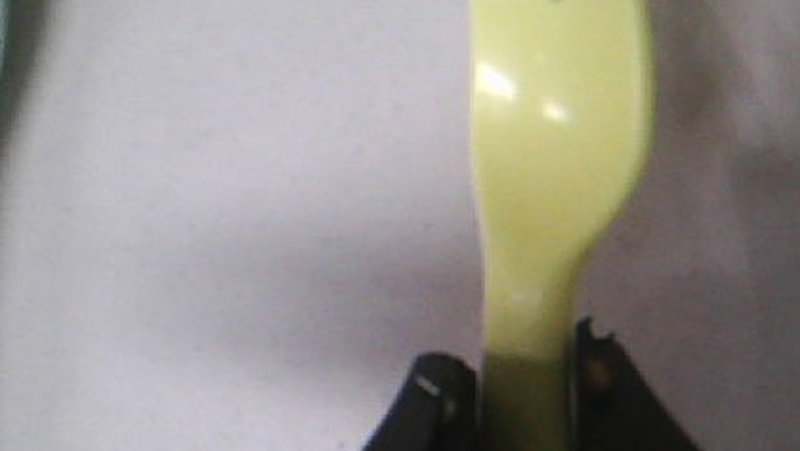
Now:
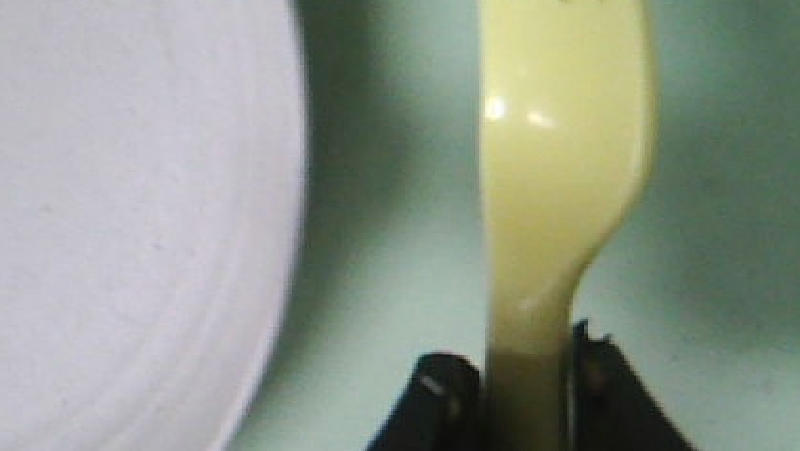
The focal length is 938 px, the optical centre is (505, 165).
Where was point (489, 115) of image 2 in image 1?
moved
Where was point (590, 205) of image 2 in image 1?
moved
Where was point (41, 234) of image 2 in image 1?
out of view
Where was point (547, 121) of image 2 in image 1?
moved
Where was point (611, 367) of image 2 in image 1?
on the gripper
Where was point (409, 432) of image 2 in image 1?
on the gripper
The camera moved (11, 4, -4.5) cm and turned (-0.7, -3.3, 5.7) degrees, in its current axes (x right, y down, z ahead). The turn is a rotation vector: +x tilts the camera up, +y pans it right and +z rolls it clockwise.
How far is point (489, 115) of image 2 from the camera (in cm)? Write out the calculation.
Match in image 1: it moved, so can't triangulate
Depth ≈ 11.8 cm
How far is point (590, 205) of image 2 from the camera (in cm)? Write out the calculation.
Match in image 1: it moved, so can't triangulate
Depth ≈ 11.4 cm
